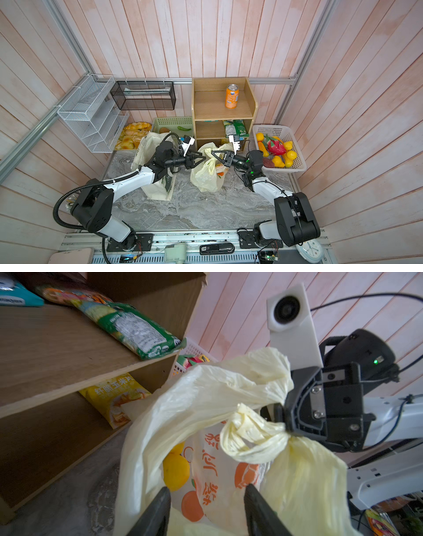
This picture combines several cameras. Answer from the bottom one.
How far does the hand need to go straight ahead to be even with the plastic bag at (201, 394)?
4 cm
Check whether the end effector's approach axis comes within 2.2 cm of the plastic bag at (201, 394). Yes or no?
no
